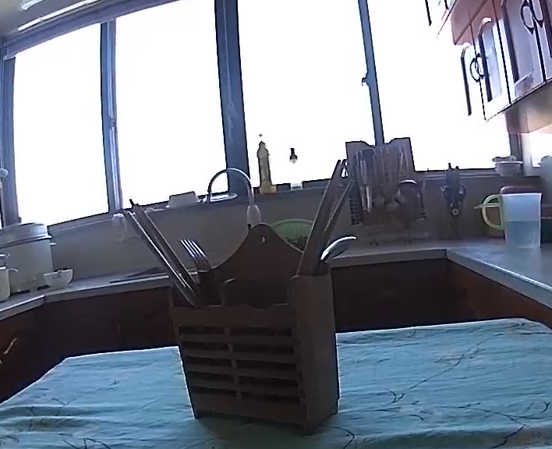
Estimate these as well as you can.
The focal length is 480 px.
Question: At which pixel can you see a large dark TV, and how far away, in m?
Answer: Not in this picture.

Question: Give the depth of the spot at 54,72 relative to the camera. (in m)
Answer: 2.368 meters.

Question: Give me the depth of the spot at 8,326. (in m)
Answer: 1.386 meters.

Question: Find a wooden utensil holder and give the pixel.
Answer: 260,358

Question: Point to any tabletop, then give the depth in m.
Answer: 482,421, 0.355 meters

